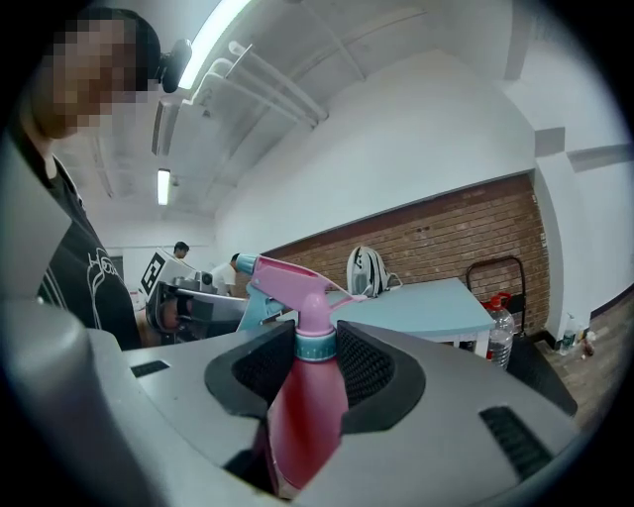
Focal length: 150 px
the spot at (x=206, y=142)/the spot at (x=370, y=275) farther from lens = spot at (x=206, y=142)
the spot at (x=425, y=276) z-depth (meters) = 1.11
lens-to-spot at (x=294, y=183) distance (meters) = 1.81
nearer of the spot at (x=259, y=284) and the spot at (x=306, y=193) = spot at (x=259, y=284)
the spot at (x=409, y=129) depth (meters) = 0.98
the spot at (x=294, y=183) distance from the spot at (x=259, y=284) (meters) = 1.94
